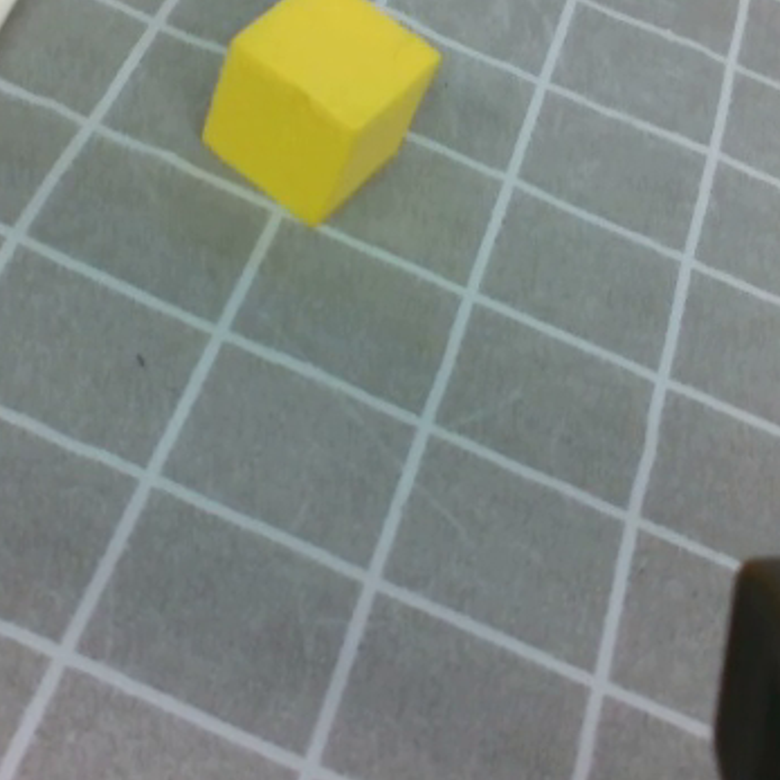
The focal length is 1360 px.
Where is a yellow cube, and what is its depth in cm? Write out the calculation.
Pixel: (318, 95)
Endpoints: (250, 181), (378, 10)
Span in pixels = sqrt((378 - 250)^2 + (181 - 10)^2) = 214 px
Physical span: about 4.9 cm
Depth = focal length * physical span / span in pixels = 1360 * 4.9 / 214 = 31.1 cm
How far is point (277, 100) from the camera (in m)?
0.297
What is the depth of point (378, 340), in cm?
30.3
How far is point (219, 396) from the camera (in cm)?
28.5
